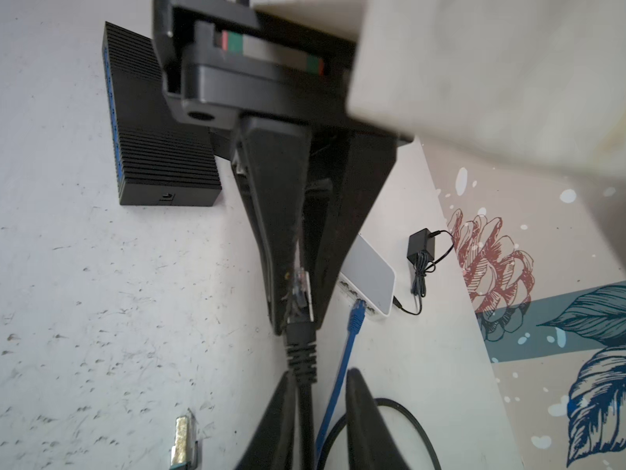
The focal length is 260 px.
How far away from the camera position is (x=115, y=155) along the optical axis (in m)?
0.199

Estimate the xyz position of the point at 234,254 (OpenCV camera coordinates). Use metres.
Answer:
(-0.069, 0.016, 0.235)

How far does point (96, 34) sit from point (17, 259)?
195mm

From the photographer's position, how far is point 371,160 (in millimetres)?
93

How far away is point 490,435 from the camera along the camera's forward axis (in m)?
0.374

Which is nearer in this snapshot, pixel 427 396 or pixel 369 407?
pixel 369 407

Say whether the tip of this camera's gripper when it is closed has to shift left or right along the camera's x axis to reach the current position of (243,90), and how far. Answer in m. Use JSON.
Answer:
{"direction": "left", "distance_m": 0.022}

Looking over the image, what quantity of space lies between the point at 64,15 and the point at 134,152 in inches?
5.71

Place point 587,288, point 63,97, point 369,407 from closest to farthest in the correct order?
point 369,407 → point 63,97 → point 587,288

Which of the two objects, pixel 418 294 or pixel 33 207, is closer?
pixel 33 207

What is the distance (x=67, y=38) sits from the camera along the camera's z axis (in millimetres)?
218

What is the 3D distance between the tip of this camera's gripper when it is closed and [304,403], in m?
0.015

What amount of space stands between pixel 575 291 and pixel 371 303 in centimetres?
40.2

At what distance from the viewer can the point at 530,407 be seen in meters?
0.439

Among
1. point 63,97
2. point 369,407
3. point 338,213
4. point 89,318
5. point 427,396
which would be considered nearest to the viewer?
point 369,407

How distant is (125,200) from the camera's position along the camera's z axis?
19.3 centimetres

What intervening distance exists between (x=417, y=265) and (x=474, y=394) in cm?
20.7

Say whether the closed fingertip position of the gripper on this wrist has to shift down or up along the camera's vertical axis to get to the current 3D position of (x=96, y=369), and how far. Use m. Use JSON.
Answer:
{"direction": "down", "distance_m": 0.023}

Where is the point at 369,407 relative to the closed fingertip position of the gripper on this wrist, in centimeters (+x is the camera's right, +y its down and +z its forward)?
(1.4, -0.4, -2.1)

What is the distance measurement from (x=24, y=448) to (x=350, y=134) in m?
0.201

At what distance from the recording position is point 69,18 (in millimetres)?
225

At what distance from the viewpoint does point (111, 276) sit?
0.177 m

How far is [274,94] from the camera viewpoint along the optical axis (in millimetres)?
77

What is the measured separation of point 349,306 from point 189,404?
0.176m

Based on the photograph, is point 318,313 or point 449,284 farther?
point 449,284

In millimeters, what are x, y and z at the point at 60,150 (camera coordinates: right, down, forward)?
(-172, -54, 186)

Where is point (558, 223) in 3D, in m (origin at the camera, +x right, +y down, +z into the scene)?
(0.451, -0.021, 0.465)
